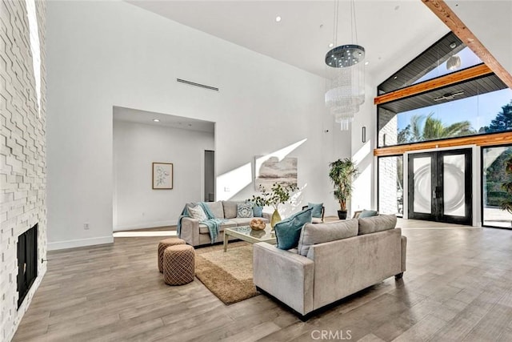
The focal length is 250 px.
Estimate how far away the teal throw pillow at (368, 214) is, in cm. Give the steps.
Endpoints: (358, 215), (378, 212)
Real size ≈ 26.6 cm
Size in the image = √((378 − 358)² + (215 − 212)²) = 20 px
Depth = focal length × real size ÷ size in the image = 250 × 26.6 ÷ 20 = 332.5 cm
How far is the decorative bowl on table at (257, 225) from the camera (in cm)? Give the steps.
Endpoints: (249, 224), (265, 224)
Real size ≈ 27.4 cm
Size in the image = 265 − 249 = 16 px
Depth = focal length × real size ÷ size in the image = 250 × 27.4 ÷ 16 = 428.1 cm
